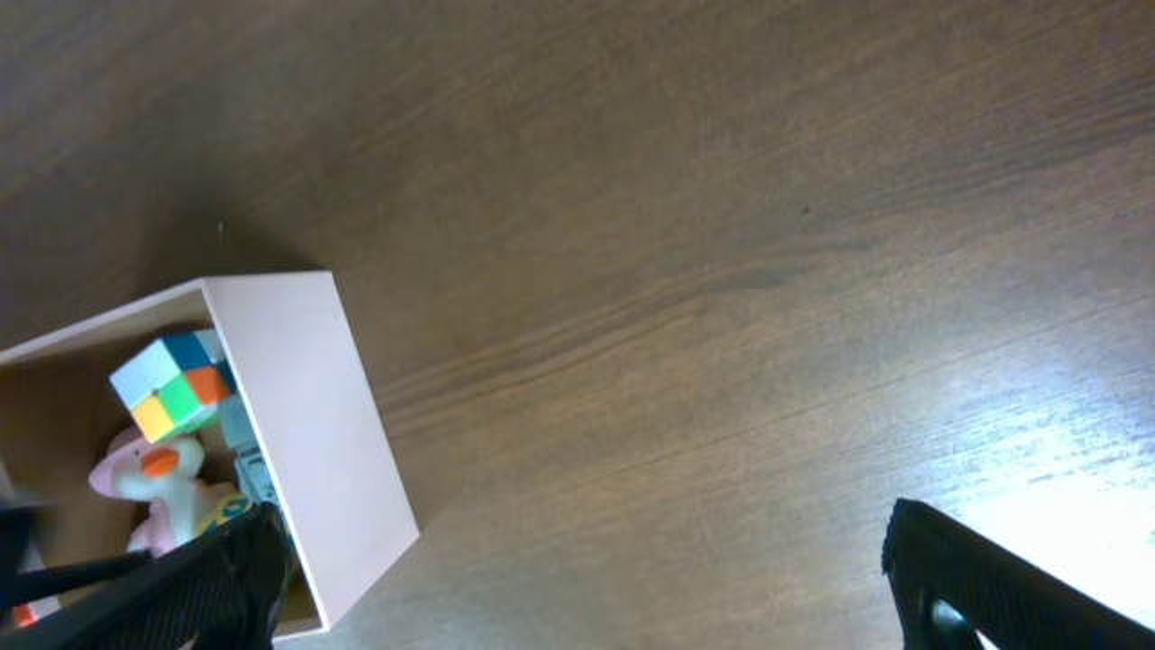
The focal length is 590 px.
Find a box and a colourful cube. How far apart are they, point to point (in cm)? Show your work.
Box: pixel (275, 315), depth: about 33.3 cm
Colourful cube: pixel (174, 381), depth: about 35.2 cm
Difference across the image: about 8.2 cm
Depth difference = 35.2 - 33.3 = 1.9 cm
Straight-line distance = sqrt(difference across the image^2 + depth difference^2) = sqrt(8.2^2 + 1.9^2) = 8.4 cm
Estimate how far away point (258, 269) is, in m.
0.39
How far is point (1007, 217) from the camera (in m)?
0.30
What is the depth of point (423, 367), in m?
0.38
